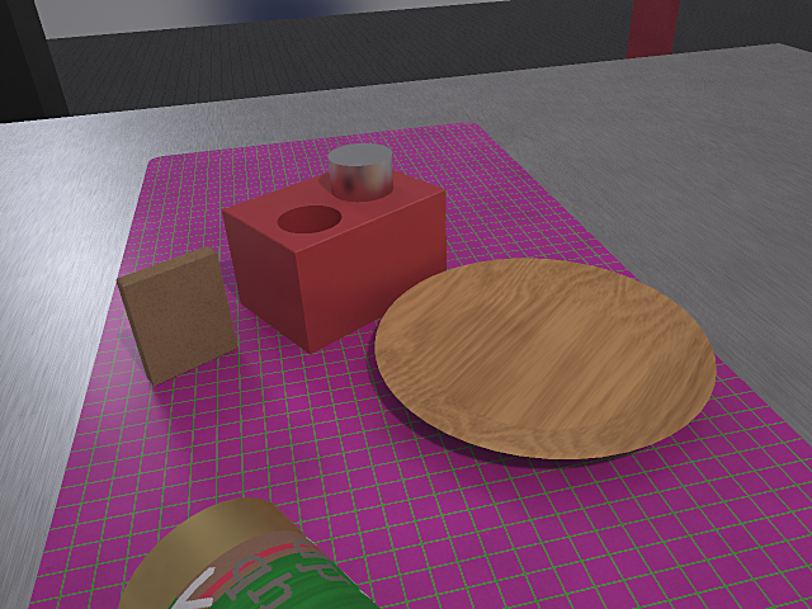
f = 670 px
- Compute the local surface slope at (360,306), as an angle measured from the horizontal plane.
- 90°
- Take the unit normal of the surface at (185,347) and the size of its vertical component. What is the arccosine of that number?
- 90°
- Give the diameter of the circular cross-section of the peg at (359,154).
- 30mm
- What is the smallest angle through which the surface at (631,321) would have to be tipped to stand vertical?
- 70°
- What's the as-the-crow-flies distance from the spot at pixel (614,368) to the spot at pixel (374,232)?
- 117mm
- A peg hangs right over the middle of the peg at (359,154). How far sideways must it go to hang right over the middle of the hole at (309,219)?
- 38mm
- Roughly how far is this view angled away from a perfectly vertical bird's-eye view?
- 57°
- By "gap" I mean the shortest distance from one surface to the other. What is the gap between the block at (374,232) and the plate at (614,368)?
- 5mm
